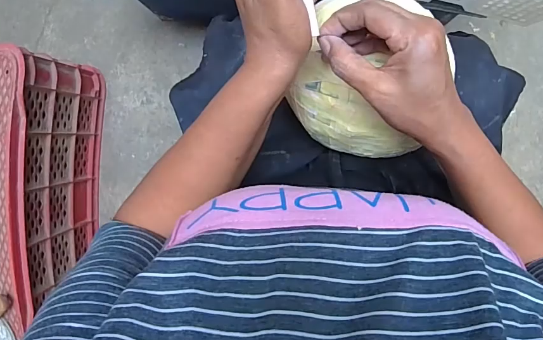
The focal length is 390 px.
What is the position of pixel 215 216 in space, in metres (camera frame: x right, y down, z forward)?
(-0.033, 0.028, 0.228)

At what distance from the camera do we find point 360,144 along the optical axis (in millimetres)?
339

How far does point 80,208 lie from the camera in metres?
0.78

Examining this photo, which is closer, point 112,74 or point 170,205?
point 170,205

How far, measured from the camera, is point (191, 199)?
29.4cm

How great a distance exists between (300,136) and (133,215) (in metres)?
0.19

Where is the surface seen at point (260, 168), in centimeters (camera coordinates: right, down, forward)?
(-1.1, -0.1, 40.4)

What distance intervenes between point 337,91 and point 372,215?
0.429ft

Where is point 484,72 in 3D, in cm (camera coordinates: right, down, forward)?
(23.3, -10.7, 37.3)

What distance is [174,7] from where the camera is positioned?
2.443 feet

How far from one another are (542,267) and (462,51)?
0.796 ft

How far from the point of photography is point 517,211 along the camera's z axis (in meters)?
0.26

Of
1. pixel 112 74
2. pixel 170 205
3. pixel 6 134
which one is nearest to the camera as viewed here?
pixel 170 205

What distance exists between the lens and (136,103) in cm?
82.9

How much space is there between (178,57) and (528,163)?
846mm

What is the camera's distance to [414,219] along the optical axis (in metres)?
0.21

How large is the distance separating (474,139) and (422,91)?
63 millimetres

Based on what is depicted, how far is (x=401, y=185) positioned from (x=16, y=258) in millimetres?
626

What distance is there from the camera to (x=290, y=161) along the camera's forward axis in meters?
0.40

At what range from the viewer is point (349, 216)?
0.22m

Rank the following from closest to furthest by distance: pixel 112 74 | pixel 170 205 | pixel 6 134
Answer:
pixel 170 205
pixel 6 134
pixel 112 74

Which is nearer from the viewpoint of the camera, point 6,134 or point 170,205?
point 170,205
